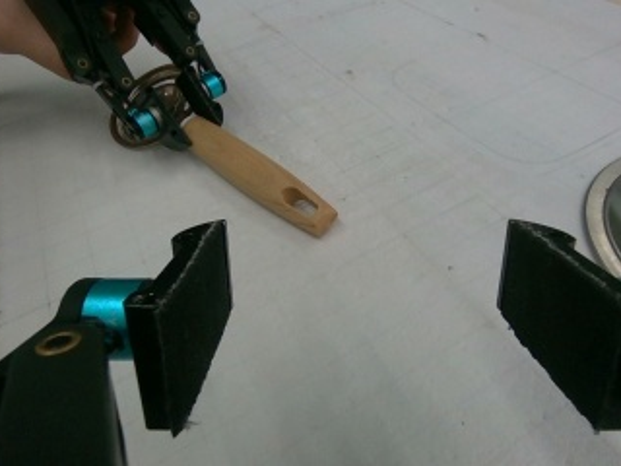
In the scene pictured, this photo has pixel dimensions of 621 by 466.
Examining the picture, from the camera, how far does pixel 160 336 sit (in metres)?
0.069

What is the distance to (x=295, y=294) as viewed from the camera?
193 millimetres

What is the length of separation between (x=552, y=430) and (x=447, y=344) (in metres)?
0.045

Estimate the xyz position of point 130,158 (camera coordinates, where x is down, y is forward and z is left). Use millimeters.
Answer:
(-49, 281, 118)

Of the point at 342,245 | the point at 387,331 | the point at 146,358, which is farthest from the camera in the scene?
the point at 342,245

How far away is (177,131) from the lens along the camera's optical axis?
25.5 centimetres

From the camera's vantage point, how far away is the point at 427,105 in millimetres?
283

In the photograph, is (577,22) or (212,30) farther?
(212,30)

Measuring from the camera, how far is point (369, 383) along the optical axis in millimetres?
161

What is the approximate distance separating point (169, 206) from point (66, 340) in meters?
0.184

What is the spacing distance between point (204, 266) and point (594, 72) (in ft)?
1.052

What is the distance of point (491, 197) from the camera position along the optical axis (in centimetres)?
21.9

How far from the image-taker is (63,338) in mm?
67

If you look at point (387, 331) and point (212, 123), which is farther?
point (212, 123)

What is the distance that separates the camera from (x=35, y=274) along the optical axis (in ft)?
0.720

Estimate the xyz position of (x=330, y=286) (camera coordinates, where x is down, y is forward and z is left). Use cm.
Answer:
(2.4, 19.3, -0.9)

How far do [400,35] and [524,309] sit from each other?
327mm

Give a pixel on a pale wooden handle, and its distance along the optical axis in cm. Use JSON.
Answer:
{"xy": [255, 179], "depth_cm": 23.0}
